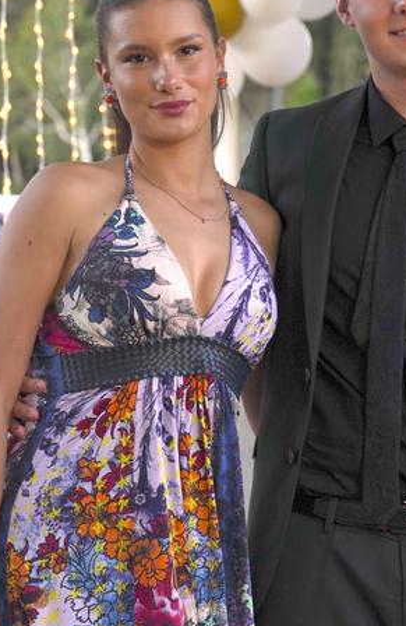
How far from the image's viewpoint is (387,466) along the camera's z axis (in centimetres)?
220

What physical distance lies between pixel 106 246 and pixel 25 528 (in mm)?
386

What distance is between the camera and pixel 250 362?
2.29 m

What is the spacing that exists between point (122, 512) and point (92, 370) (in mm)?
192

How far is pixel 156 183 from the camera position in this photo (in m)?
2.27

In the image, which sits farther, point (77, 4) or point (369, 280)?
point (77, 4)

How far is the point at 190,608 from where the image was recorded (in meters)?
2.16

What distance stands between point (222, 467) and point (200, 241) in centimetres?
31

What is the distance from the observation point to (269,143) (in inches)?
96.6

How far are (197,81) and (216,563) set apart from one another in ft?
2.13

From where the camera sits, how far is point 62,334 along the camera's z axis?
86.7 inches

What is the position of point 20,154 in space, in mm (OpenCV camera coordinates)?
(-4672, -4040, 42724)

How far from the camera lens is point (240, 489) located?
224cm

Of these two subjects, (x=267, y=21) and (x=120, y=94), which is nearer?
(x=120, y=94)

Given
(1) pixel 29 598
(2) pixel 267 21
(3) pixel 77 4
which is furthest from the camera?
(3) pixel 77 4

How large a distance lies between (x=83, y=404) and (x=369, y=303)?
0.41 metres

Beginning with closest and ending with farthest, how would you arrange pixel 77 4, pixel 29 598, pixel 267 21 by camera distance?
pixel 29 598, pixel 267 21, pixel 77 4

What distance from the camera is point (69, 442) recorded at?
2.17 meters

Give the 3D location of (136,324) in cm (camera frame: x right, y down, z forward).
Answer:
(-9, 2, 218)

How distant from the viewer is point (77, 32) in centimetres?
3749

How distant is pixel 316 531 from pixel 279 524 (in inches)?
2.0

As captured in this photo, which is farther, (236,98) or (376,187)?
(236,98)

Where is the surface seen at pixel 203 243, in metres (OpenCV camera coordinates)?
(0.00, -0.09, 2.24)
